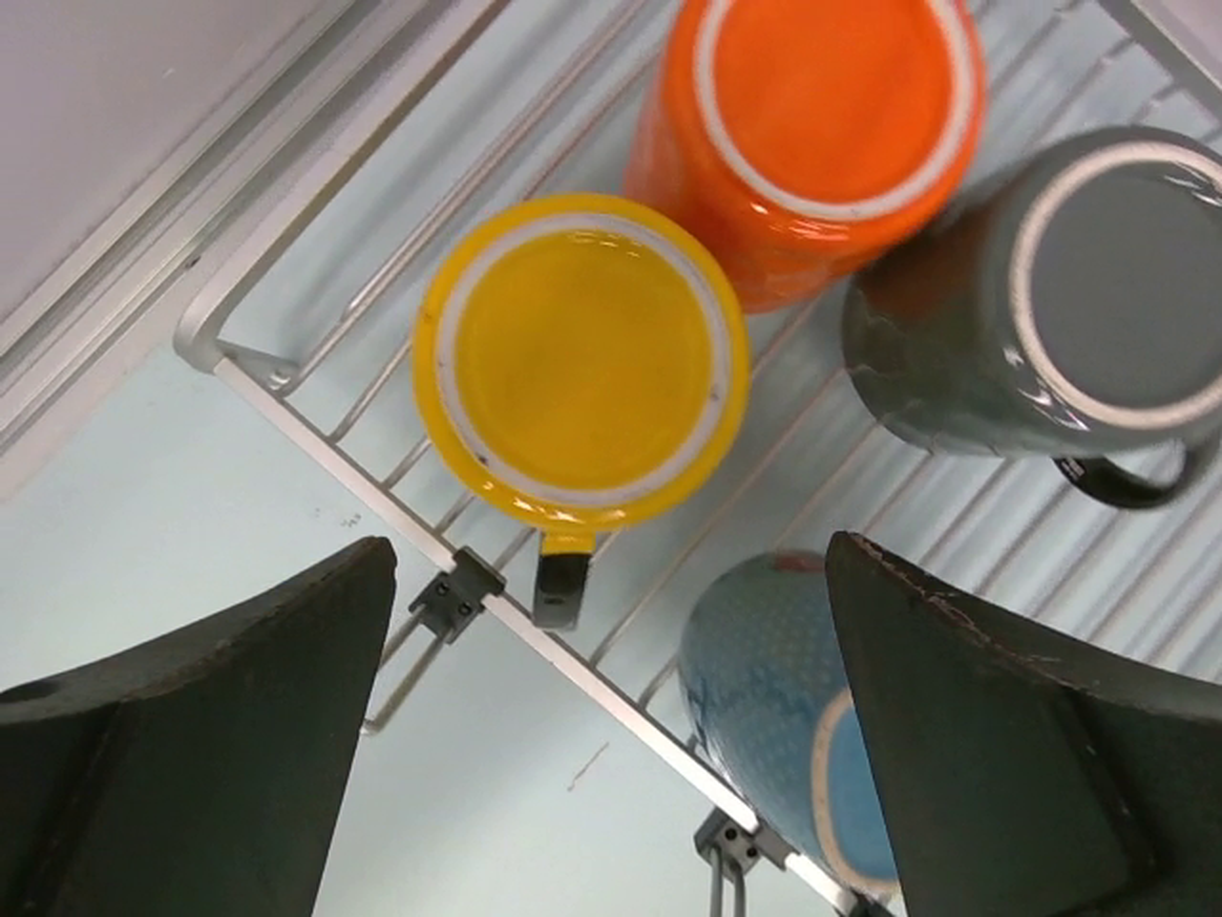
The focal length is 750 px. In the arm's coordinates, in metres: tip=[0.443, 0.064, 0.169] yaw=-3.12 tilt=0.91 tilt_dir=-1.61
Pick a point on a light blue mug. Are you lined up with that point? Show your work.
Light blue mug: pixel (760, 669)
Going straight down, the gripper lands at: (599, 541)
Offset right in the image ≈ 0.043 m
Offset up in the image ≈ -0.035 m
Image right, in the arm's axes = (cos(yaw), sin(yaw)) = (cos(-3.12), sin(-3.12)) = (-1.000, -0.022)
Image up, in the arm's axes = (-sin(yaw), cos(yaw)) = (0.022, -1.000)
Move = offset right × image right + offset up × image up = 0.043 × (-1.000, -0.022) + (-0.035) × (0.022, -1.000) = (-0.044, 0.034) m
Goal = tip + move = (0.443, 0.064) + (-0.044, 0.034) = (0.399, 0.098) m
Length of the move = √((-0.044)² + 0.034²) = 0.056 m
Lined up (within 0.02 m)? 0.056 ≥ 0.02, so no
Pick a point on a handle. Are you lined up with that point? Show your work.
Handle: pixel (566, 554)
Going straight down, the gripper lands at: (599, 541)
Offset right in the image ≈ -0.008 m
Offset up in the image ≈ -0.004 m
Image right, in the arm's axes = (cos(yaw), sin(yaw)) = (cos(-3.12), sin(-3.12)) = (-1.000, -0.022)
Image up, in the arm's axes = (-sin(yaw), cos(yaw)) = (0.022, -1.000)
Move = offset right × image right + offset up × image up = -0.008 × (-1.000, -0.022) + (-0.004) × (0.022, -1.000) = (0.008, 0.004) m
Goal = tip + move = (0.443, 0.064) + (0.008, 0.004) = (0.451, 0.068) m
Length of the move = √(0.008² + 0.004²) = 0.009 m
Lined up (within 0.02 m)? 0.009 < 0.02, so yes
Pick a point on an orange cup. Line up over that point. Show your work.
Orange cup: pixel (808, 128)
Going straight down, the gripper lands at: (599, 541)
Offset right in the image ≈ 0.050 m
Offset up in the image ≈ 0.099 m
Image right, in the arm's axes = (cos(yaw), sin(yaw)) = (cos(-3.12), sin(-3.12)) = (-1.000, -0.022)
Image up, in the arm's axes = (-sin(yaw), cos(yaw)) = (0.022, -1.000)
Move = offset right × image right + offset up × image up = 0.050 × (-1.000, -0.022) + 0.099 × (0.022, -1.000) = (-0.048, -0.100) m
Goal = tip + move = (0.443, 0.064) + (-0.048, -0.100) = (0.395, -0.036) m
Length of the move = √((-0.048)² + (-0.100)²) = 0.111 m
Lined up before moving (within 0.02 m)? 0.111 ≥ 0.02, so no
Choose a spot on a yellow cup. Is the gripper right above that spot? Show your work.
Yellow cup: pixel (579, 348)
Going straight down, the gripper lands at: (599, 541)
Offset right in the image ≈ -0.005 m
Offset up in the image ≈ 0.045 m
Image right, in the arm's axes = (cos(yaw), sin(yaw)) = (cos(-3.12), sin(-3.12)) = (-1.000, -0.022)
Image up, in the arm's axes = (-sin(yaw), cos(yaw)) = (0.022, -1.000)
Move = offset right × image right + offset up × image up = -0.005 × (-1.000, -0.022) + 0.045 × (0.022, -1.000) = (0.006, -0.045) m
Goal = tip + move = (0.443, 0.064) + (0.006, -0.045) = (0.449, 0.019) m
Length of the move = √(0.006² + (-0.045)²) = 0.045 m
Lined up (within 0.02 m)? 0.045 ≥ 0.02, so no
